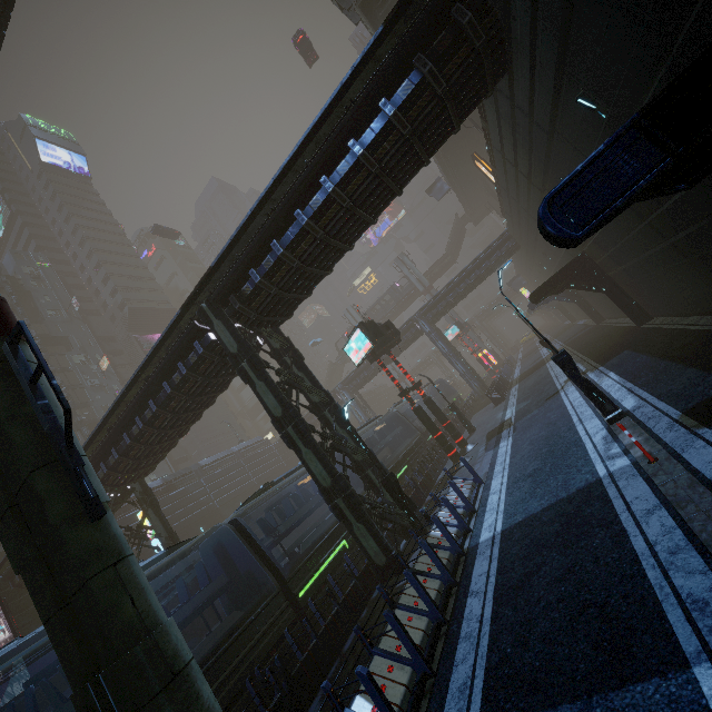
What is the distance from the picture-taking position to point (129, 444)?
16.7 m

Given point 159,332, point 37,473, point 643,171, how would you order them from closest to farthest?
point 643,171, point 37,473, point 159,332

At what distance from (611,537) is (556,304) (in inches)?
1824

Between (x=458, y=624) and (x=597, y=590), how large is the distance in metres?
2.93

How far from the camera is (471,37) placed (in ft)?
30.6

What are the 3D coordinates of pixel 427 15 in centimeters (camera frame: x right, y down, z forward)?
(188, -893, 933)

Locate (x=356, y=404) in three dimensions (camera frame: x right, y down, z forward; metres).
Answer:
(0.07, 6.14, 45.19)

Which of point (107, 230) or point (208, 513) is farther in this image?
point (107, 230)

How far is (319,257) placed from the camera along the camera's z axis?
42.3 ft

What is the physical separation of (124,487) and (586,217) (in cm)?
2417

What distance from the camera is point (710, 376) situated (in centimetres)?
895

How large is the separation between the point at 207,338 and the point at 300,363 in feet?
12.7

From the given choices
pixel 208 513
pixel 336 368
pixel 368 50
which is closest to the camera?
pixel 368 50

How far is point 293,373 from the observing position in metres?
14.3

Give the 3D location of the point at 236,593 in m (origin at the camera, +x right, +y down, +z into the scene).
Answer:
(-3.96, 7.87, 11.79)

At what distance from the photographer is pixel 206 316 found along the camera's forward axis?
14.0 meters

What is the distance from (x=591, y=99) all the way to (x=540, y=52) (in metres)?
1.77

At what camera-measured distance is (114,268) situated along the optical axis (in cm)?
6238

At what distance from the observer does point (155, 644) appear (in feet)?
16.2

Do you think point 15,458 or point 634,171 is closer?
point 634,171

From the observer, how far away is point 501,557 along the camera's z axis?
8.23 m

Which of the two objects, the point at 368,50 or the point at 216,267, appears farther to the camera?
the point at 216,267

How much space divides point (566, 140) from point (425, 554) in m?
13.9
